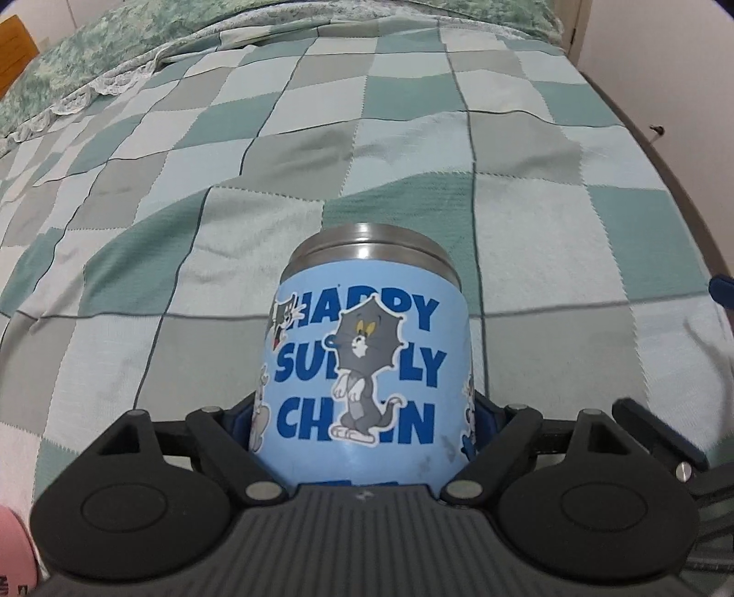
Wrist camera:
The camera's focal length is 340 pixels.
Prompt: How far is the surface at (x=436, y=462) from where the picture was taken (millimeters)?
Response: 84 mm.

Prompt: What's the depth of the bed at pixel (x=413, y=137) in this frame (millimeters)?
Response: 259 mm.

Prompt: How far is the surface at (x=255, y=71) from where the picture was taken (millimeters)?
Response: 375 mm.

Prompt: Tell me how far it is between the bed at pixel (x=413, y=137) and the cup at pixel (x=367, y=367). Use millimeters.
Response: 231 mm.

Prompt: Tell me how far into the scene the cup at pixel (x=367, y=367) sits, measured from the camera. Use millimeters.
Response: 93 mm.

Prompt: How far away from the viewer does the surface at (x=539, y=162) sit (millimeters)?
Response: 233 mm.

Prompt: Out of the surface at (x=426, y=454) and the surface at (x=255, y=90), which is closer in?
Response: The surface at (x=426, y=454).

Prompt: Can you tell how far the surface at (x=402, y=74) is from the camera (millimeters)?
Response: 331 mm.

